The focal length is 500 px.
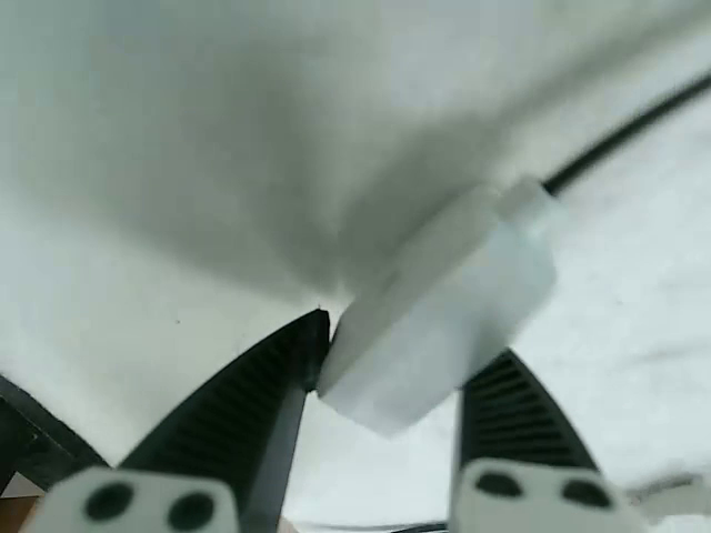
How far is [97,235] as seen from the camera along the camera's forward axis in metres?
0.127

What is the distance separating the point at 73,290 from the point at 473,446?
4.54 inches

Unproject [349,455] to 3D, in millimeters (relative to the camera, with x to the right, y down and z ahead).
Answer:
(-6, 64, 171)

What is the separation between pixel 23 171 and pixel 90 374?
74 millimetres

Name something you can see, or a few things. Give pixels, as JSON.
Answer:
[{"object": "white corded block", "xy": [444, 301]}]

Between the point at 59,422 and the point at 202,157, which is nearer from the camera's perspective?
the point at 202,157

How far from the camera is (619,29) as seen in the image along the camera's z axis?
3.30 inches

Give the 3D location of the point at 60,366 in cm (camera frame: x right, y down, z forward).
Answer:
(-9.9, 3.3, 16.3)

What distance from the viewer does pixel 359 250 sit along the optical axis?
11.7cm

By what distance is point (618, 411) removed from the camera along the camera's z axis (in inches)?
5.45

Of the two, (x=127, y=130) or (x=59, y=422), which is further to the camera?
(x=59, y=422)

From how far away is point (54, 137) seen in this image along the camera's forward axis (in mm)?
111

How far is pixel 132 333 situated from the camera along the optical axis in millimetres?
147

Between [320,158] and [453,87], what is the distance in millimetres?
30

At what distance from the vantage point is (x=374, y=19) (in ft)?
0.287

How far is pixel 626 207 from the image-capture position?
0.331 feet

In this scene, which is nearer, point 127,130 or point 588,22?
point 588,22

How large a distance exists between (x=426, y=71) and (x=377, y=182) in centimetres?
2.5
